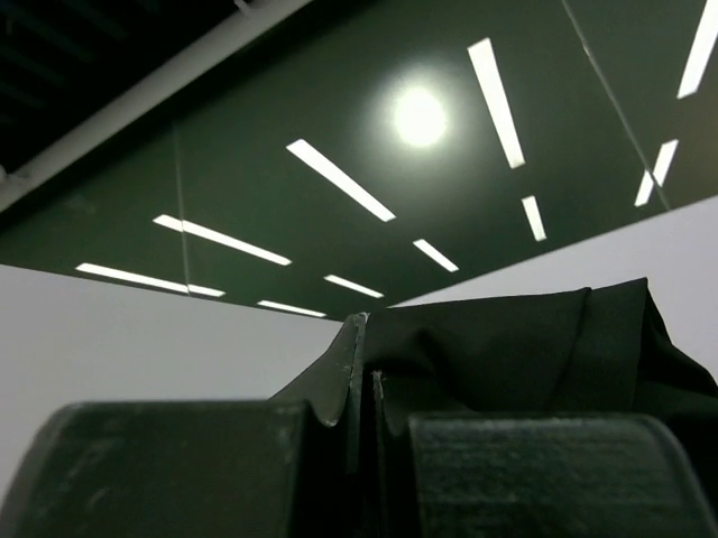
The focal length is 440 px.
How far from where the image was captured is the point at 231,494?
3.0 cm

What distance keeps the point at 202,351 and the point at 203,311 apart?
0.055m

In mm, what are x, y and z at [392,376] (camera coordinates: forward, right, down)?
(93, 6, 23)

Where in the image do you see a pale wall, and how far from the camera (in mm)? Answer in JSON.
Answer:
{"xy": [135, 336], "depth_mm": 436}

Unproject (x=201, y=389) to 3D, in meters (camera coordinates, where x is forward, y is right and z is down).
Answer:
(0.485, -0.182, 0.133)

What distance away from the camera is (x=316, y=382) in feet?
0.296

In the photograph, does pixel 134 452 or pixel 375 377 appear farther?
pixel 375 377

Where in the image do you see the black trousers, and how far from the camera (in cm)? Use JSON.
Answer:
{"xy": [527, 348], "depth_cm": 12.8}

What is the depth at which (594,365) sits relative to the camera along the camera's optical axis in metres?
0.132

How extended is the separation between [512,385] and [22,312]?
1.293 feet

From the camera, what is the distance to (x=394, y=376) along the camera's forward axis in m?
0.093

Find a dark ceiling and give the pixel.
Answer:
(258, 100)

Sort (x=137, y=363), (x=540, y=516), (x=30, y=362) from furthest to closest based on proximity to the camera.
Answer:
(x=137, y=363)
(x=30, y=362)
(x=540, y=516)

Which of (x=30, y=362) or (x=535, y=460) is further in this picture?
(x=30, y=362)

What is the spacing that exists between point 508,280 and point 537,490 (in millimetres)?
781

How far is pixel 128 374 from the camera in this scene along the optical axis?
1.351ft

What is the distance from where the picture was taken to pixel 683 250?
0.658m

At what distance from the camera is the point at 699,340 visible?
625mm

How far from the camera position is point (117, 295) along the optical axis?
438mm

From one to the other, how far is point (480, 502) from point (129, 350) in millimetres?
464
